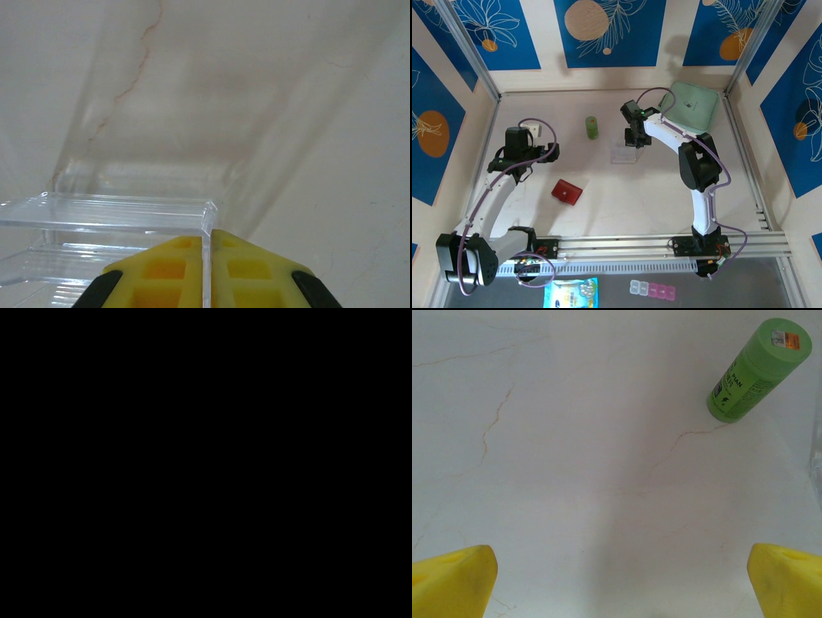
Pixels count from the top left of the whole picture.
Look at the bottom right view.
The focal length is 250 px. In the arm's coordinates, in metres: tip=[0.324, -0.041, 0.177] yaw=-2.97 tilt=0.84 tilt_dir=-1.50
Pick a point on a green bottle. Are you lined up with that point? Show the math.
Green bottle: at (758, 368)
Where the gripper would land if it went straight down: (604, 563)
Gap right in the image ≈ 0.133 m
Gap up in the image ≈ 0.160 m
Image right, in the arm's axes = (cos(yaw), sin(yaw)) = (cos(-2.97), sin(-2.97)) = (-0.985, -0.171)
Image up, in the arm's axes = (-sin(yaw), cos(yaw)) = (0.171, -0.985)
Move = gap right · image right + gap up · image up = 0.133 · (-0.985, -0.171) + 0.160 · (0.171, -0.985) = (-0.104, -0.180) m
Target = tip + move = (0.324, -0.041) + (-0.104, -0.180) = (0.220, -0.221) m
Length of the move = √((-0.104)² + (-0.180)²) = 0.208 m
Lined up (within 0.02 m)? 0.208 ≥ 0.02, so no
